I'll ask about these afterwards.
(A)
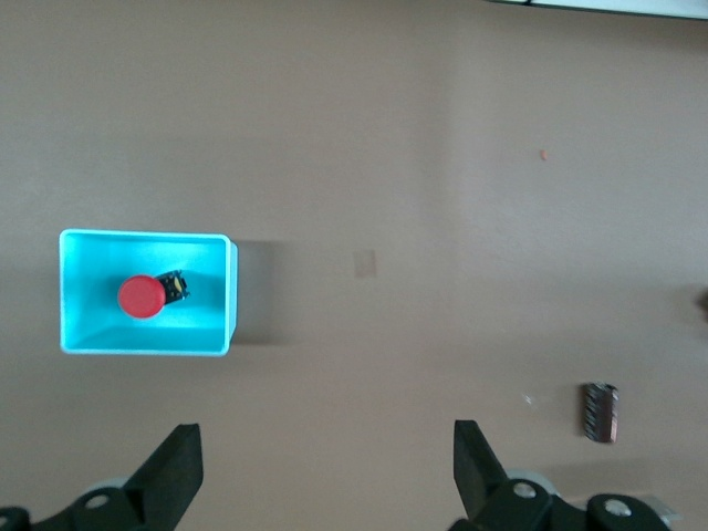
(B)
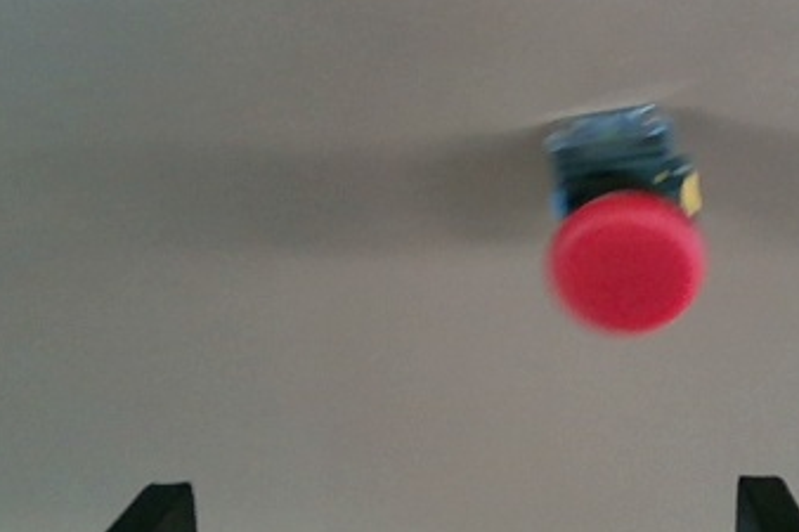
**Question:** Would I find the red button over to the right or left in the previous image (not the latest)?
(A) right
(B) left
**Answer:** B

